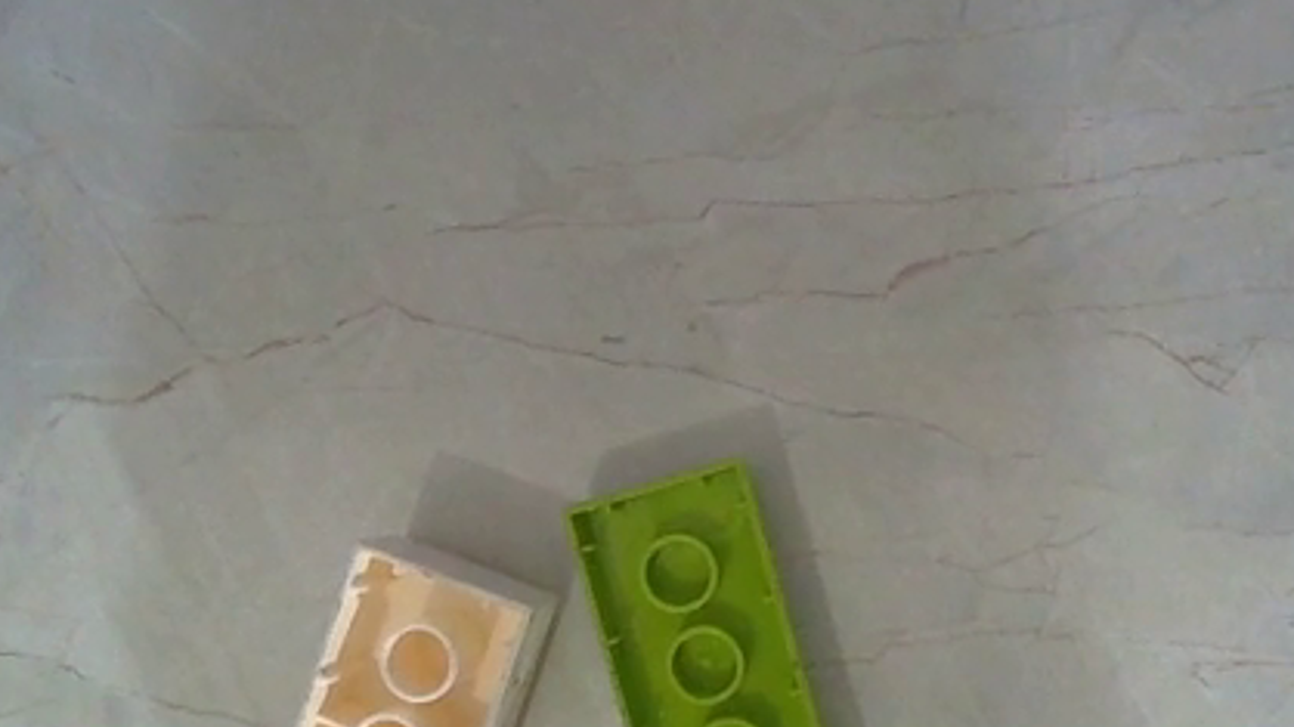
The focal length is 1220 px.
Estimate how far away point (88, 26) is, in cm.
22.5
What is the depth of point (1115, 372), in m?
0.20
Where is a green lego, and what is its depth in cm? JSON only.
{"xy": [679, 564], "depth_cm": 20.6}
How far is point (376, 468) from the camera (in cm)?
22.1
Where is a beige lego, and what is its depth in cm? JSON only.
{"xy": [438, 638], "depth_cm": 19.9}
